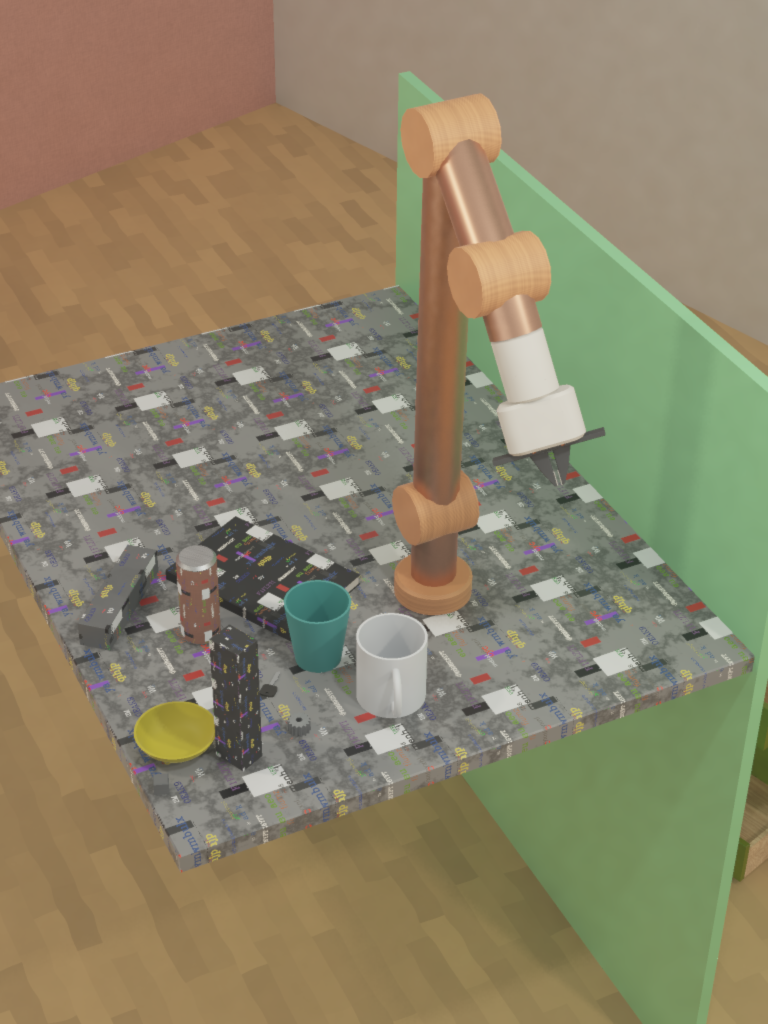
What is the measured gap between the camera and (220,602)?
260.2 cm

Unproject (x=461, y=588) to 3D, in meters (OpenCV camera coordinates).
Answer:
(0.105, 0.104, 2.588)

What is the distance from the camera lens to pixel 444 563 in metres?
2.568

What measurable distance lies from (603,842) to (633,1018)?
0.316 m

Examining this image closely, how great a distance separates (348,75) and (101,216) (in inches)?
34.42

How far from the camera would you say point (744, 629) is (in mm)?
2543

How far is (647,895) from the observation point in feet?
9.952

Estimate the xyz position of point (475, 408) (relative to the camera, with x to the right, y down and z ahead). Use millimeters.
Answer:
(144, -163, 2993)

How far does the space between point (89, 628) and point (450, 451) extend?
0.532 m

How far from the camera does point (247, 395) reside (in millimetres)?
3016

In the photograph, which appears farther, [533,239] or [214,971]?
[214,971]

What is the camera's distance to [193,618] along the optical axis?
251.1 centimetres

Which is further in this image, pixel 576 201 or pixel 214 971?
pixel 576 201

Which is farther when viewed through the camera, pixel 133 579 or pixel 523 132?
pixel 523 132

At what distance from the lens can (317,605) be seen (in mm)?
2518

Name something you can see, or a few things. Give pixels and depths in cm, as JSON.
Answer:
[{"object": "block", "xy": [161, 784], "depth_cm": 231.4}, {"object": "box", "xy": [118, 597], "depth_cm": 256.0}]

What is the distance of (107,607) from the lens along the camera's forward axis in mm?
2543

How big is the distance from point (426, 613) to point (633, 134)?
2.624 m
